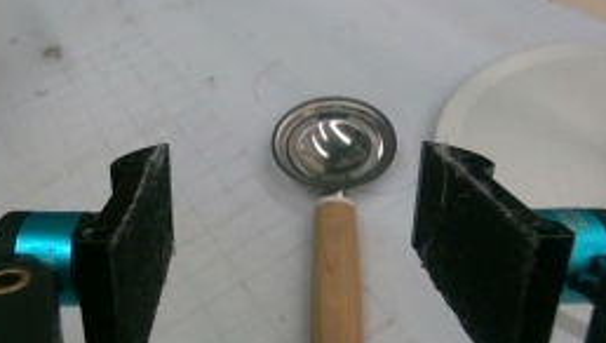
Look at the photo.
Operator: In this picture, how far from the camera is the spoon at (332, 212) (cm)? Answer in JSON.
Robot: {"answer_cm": 25.9}
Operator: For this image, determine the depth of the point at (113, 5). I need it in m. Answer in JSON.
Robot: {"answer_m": 0.454}
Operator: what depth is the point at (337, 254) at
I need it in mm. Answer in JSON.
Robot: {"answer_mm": 244}
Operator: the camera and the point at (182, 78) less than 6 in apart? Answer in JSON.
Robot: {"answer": false}
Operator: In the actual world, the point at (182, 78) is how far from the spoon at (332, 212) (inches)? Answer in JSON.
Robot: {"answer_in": 7.0}
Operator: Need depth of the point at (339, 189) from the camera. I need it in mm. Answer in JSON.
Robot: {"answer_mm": 280}
